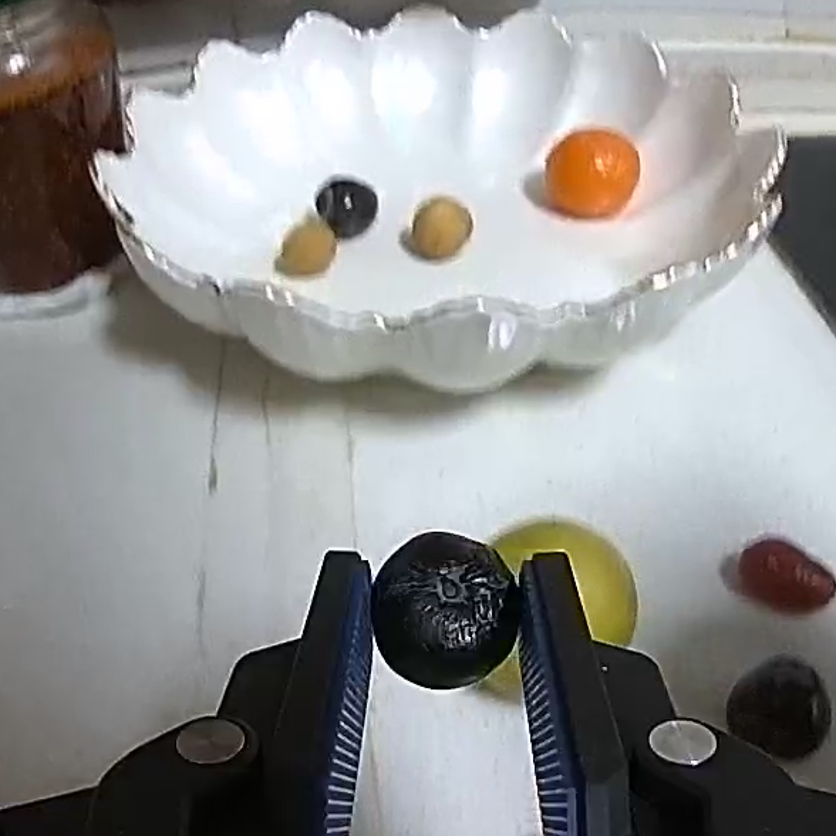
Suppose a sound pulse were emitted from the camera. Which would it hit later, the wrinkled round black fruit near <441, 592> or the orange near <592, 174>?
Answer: The orange.
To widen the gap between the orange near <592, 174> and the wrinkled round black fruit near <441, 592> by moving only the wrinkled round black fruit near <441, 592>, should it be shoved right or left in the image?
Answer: Left.
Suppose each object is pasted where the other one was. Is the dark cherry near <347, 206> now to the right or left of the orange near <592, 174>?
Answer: Right.
